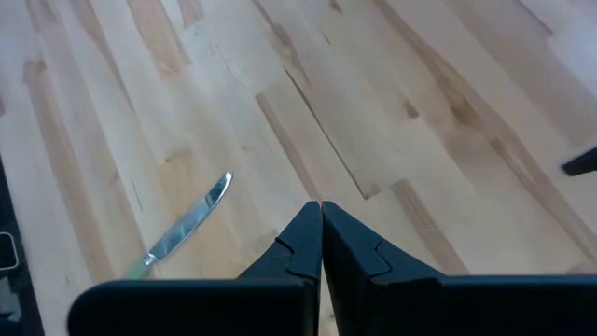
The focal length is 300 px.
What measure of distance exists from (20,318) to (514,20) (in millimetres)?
596

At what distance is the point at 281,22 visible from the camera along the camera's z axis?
0.34 metres

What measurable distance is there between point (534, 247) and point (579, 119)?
0.12 metres

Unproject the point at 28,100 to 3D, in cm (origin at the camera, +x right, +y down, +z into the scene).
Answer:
(-35.0, -8.7, 39.2)

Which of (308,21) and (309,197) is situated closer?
(309,197)

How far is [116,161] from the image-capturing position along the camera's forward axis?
0.35 meters

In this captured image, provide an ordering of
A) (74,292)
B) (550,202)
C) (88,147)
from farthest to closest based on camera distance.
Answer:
(88,147) > (74,292) > (550,202)

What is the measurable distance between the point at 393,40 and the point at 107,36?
0.35m

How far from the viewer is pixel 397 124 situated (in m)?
0.29

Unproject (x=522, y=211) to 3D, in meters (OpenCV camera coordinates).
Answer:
(0.194, 0.038, 0.258)

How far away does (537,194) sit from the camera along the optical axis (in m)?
0.26

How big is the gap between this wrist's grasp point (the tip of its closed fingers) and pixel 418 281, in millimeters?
69

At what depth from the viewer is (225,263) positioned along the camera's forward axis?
29.9 cm

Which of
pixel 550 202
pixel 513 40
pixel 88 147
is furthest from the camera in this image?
pixel 88 147

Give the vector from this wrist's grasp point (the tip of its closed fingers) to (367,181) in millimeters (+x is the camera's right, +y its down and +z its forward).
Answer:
(57, -5, 180)

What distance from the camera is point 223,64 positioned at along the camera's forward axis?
34.6 centimetres

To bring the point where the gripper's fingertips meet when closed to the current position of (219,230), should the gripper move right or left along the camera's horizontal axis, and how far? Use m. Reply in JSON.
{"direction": "left", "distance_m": 0.089}

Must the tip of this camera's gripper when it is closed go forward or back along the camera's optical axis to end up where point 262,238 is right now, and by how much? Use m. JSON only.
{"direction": "forward", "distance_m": 0.188}

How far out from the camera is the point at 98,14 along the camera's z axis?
0.40 m

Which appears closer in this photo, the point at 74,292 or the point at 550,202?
the point at 550,202

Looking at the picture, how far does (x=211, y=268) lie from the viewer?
300 mm

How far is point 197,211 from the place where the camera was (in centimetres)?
31.5

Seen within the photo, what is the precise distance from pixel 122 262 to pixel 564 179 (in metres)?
0.43

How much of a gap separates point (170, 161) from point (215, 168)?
2.20 inches

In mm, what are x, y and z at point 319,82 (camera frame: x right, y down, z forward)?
(24, -89, 319)
